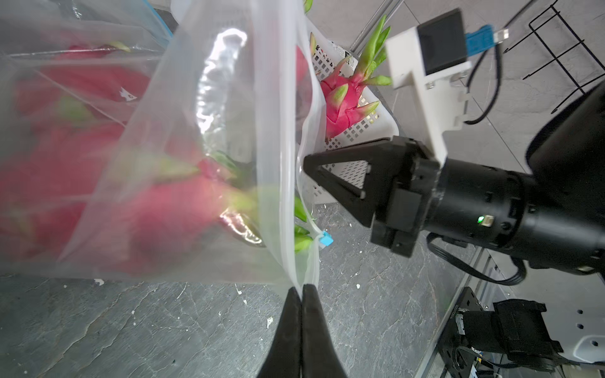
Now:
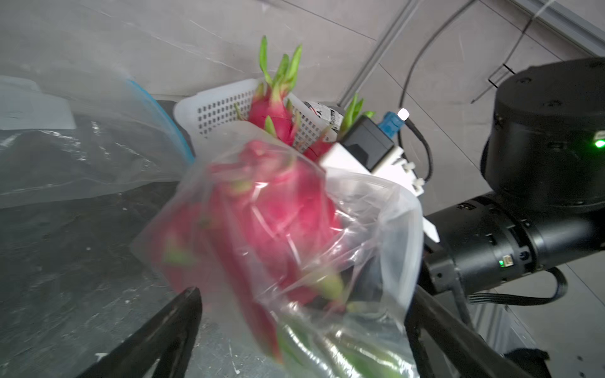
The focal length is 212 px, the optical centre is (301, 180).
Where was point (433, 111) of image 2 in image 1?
hidden
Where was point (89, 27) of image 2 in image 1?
out of view
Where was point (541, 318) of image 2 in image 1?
[528, 278]
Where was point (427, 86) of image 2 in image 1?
hidden
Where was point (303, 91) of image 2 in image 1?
[316, 26]
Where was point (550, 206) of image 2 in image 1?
moved
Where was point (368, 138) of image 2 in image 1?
moved
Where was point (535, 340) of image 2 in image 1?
[517, 297]
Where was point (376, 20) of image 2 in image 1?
out of view
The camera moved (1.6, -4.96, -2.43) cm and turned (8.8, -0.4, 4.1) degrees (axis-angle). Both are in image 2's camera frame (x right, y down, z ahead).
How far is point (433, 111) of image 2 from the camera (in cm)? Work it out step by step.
Same point in image 1: hidden, so can't triangulate
Estimated depth: about 67.7 cm
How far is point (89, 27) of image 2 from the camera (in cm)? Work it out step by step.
Same point in image 1: out of view, so can't triangulate
Estimated depth: about 33.1 cm
